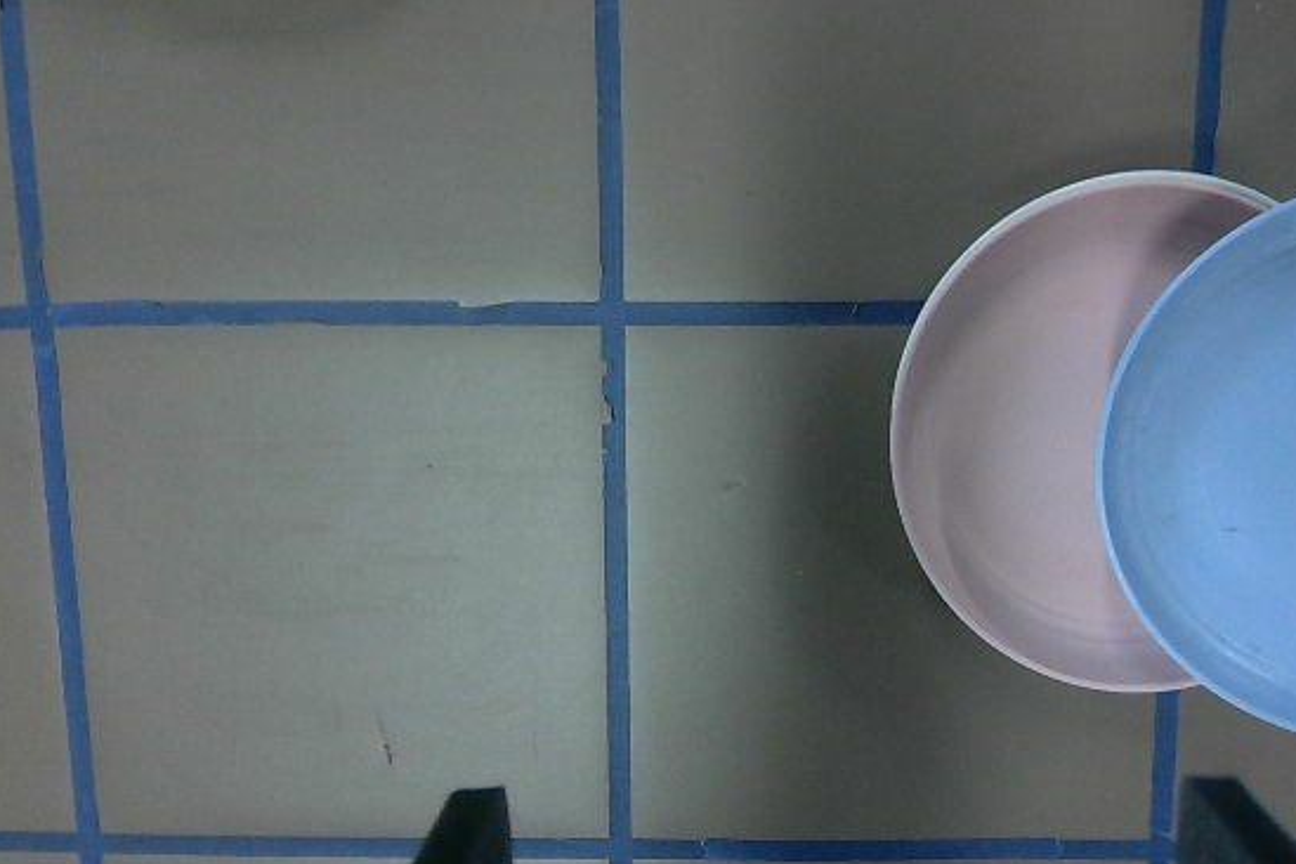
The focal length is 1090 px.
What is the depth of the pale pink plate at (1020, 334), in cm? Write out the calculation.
Real span ≈ 19.7 cm
Edge pixels: (1021, 661), (1105, 175)
Apparent span = √((1105 - 1021)² + (661 - 175)²) = 493 px
Distance from the camera = focal length × real span / apparent span = 1090 × 19.7 / 493 = 43.6 cm
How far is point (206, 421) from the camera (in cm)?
46.6
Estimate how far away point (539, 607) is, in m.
0.478
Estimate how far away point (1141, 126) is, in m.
0.445
